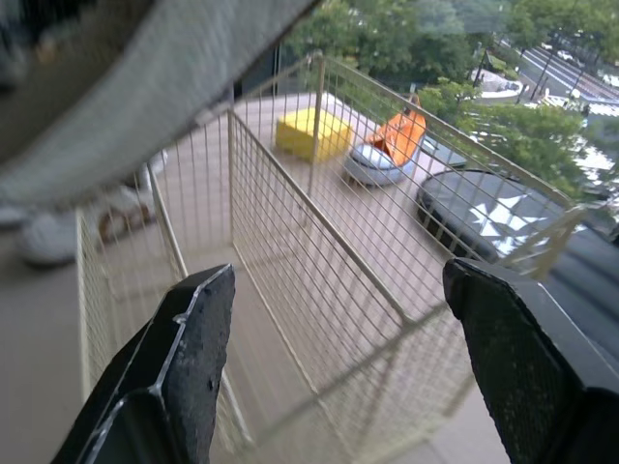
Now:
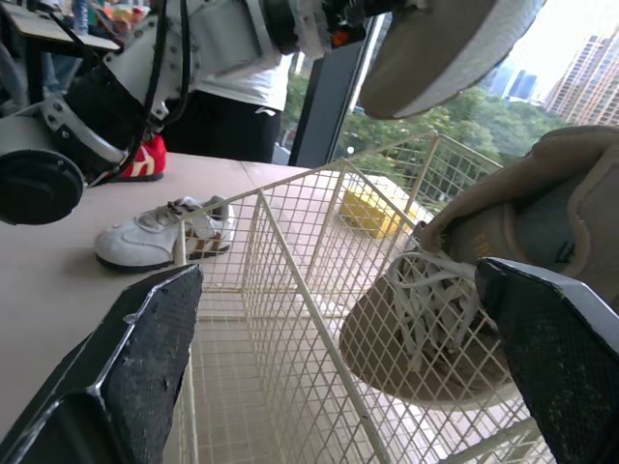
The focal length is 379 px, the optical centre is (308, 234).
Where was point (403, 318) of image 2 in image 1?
moved
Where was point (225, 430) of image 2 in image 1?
hidden
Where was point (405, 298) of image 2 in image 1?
moved
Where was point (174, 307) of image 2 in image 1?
on the gripper
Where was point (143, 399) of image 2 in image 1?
on the gripper
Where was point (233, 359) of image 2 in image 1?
hidden
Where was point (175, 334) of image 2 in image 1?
on the gripper
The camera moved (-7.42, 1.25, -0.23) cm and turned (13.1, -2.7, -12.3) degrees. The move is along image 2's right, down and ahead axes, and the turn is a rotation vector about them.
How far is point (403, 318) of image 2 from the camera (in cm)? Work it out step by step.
In image 1: it moved, so can't triangulate
Depth by eye: about 23.5 cm
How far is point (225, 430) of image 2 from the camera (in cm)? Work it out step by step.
In image 1: hidden, so can't triangulate
Depth by eye: about 28.0 cm
